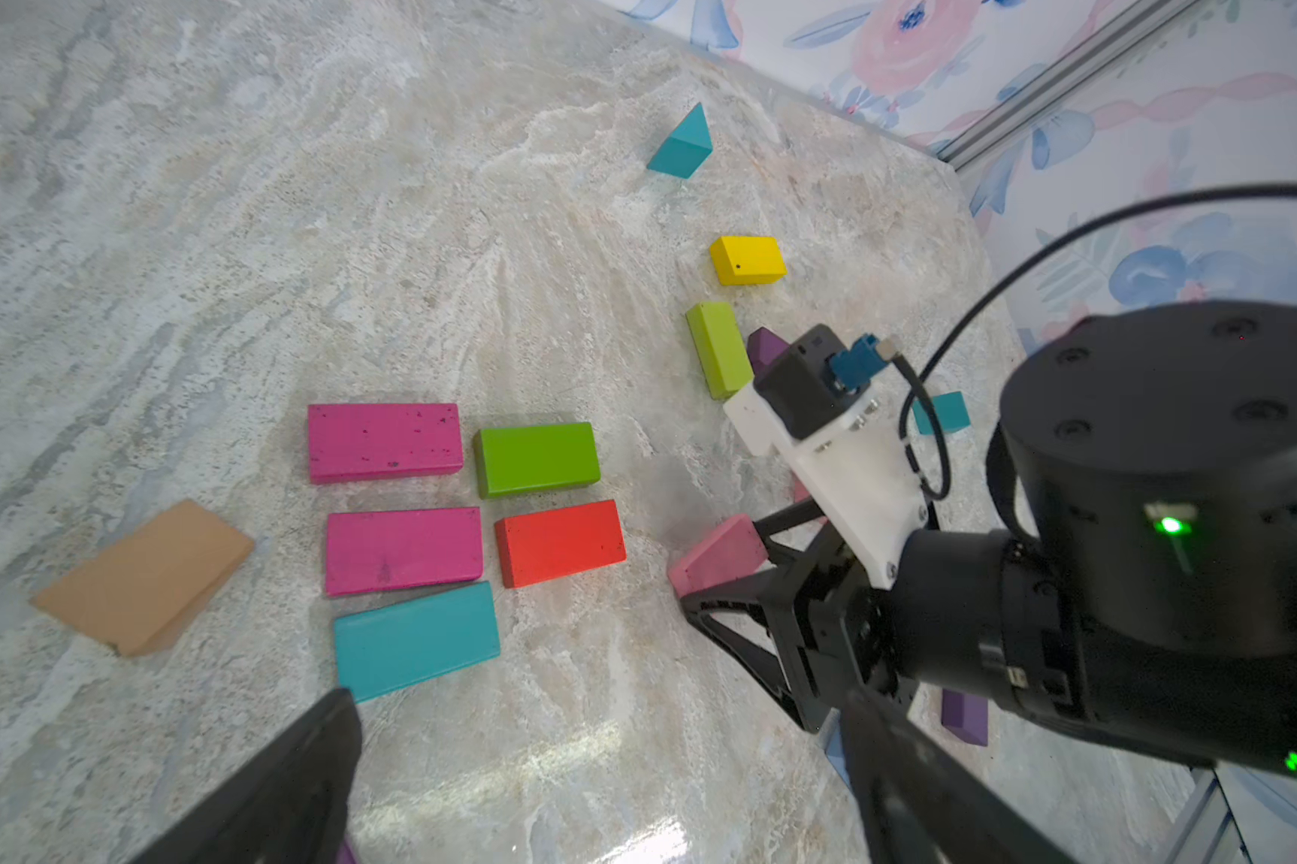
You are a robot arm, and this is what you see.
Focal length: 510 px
Operator: What distance is the green brick located at 536,457 from the camera at?
Robot: 24.5 cm
Operator: Determine the length of the red brick located at 559,541.
Robot: 6.2 cm
Operator: What's nearer the camera in this picture, the red brick located at 559,541 or the tan prism located at 143,579?
Robot: the tan prism
Operator: Roughly how long would you say the green brick located at 536,457 is?
Robot: 6.2 cm
Operator: What's the camera depth reading for the teal brick located at 414,640?
Robot: 19.8 cm
Operator: gripper aperture needed for the magenta bricks located at 383,442?
Robot: 3.0 cm
